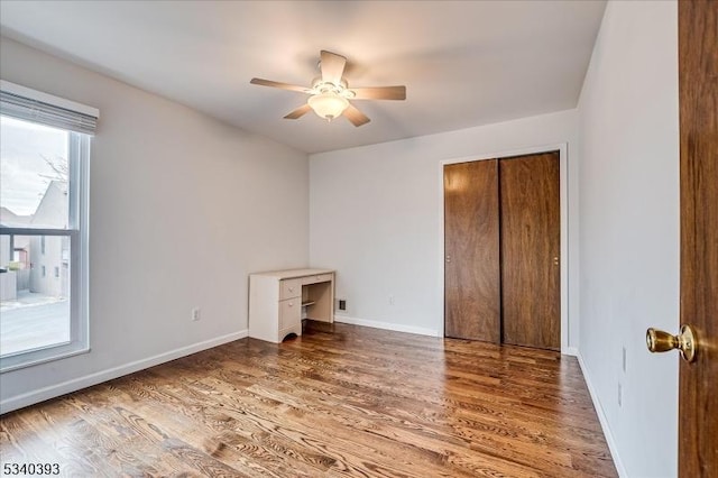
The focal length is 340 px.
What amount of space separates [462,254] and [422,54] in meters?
2.19

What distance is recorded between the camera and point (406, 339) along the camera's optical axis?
379 cm

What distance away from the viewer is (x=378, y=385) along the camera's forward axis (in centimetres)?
257

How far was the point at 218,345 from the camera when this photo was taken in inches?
138

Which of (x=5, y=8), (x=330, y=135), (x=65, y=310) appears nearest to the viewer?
(x=5, y=8)

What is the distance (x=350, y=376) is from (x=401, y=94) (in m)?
2.18

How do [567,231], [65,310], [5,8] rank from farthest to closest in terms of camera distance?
[567,231], [65,310], [5,8]

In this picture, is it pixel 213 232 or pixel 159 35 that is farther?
pixel 213 232

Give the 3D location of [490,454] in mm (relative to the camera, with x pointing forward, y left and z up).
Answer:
(1727, -677, -1109)

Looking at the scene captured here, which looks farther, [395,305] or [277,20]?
[395,305]

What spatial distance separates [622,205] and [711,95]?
1230 millimetres

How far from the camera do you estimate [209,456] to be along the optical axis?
5.68 ft

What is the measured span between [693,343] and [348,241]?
4.08 m

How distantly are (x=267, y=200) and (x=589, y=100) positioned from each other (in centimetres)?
335

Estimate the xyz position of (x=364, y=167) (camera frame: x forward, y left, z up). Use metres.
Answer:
(4.46, -0.07, 0.94)

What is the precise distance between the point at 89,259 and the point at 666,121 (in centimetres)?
336

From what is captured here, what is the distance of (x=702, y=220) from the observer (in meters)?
0.55

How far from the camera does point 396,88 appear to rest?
2246 mm

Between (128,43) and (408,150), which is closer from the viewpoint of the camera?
(128,43)

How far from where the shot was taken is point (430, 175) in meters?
3.99

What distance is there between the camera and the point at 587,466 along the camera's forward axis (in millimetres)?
1642

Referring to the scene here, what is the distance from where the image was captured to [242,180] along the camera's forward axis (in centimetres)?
383

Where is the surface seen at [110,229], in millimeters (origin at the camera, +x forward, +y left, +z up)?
(2652, 1959, 75)
